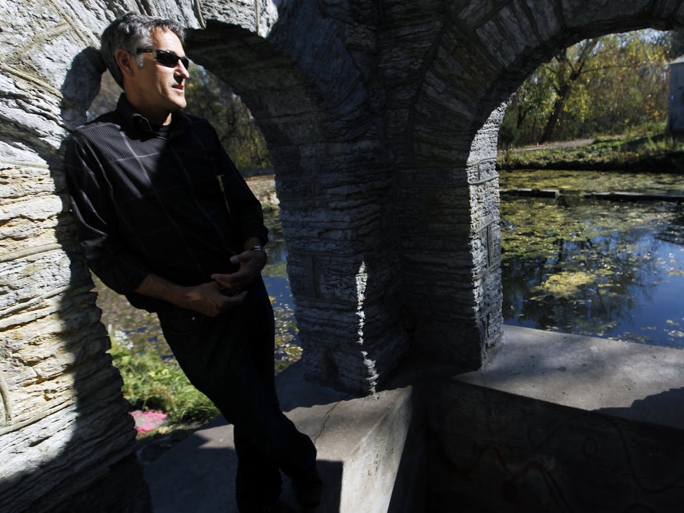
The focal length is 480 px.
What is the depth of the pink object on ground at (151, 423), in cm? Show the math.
Edges: (130, 414), (167, 415)
True size ≈ 30.0 cm
Apparent size = √((167 − 130)² + (415 − 414)²) = 37 px
Distance = focal length × true size / apparent size = 480 × 30.0 / 37 = 389.2 cm
